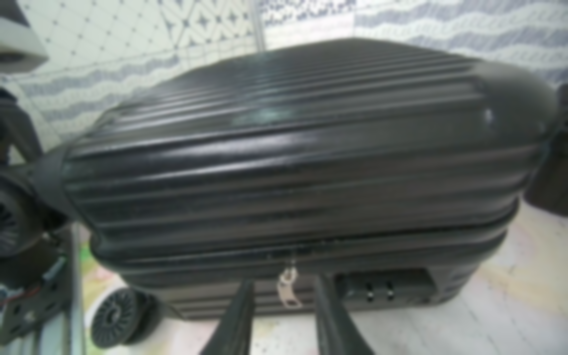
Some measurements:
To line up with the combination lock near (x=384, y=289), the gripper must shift right.
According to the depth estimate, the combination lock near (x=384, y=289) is 16.1 cm from the camera.
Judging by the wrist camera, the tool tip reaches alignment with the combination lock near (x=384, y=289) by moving down.
